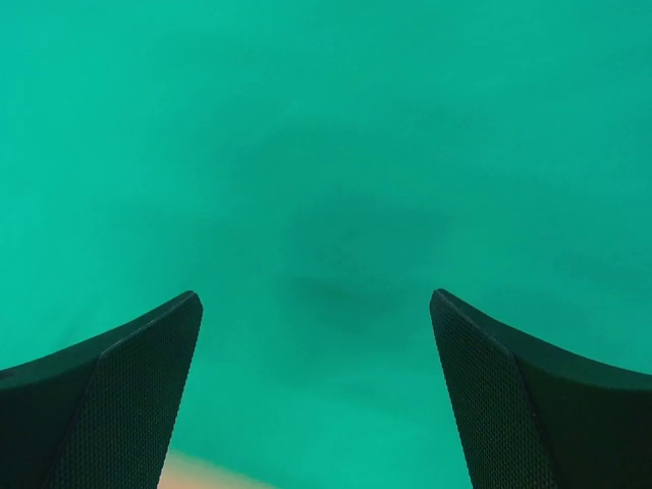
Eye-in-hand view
> Which is nearer to us in this shot, point 256,470 or point 232,55? Use a full sentence.
In the depth comparison of point 256,470 and point 232,55, the closer one is point 232,55.
> Which is nearer to us in this shot, point 75,403 or point 620,233? Use a full sentence.
In the depth comparison of point 75,403 and point 620,233, the closer one is point 75,403.
> Check: point 338,50 nearer than 9 cm to camera? Return a boolean.
False
> Please tell me the depth of point 196,28 as seen from the camera. Use a full sentence.
Relative to the camera, point 196,28 sits at a depth of 20 cm.
